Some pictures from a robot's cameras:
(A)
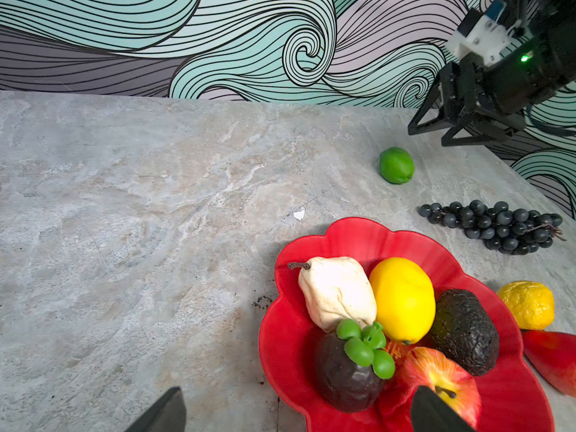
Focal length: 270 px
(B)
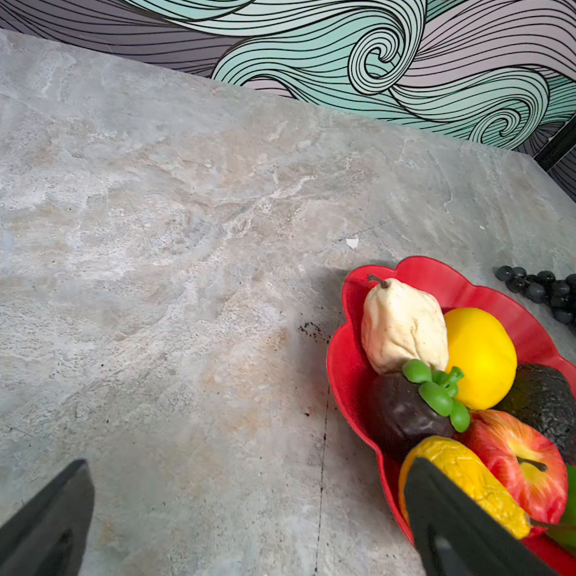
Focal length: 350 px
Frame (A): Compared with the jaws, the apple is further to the right in the image.
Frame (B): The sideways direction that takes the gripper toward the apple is right.
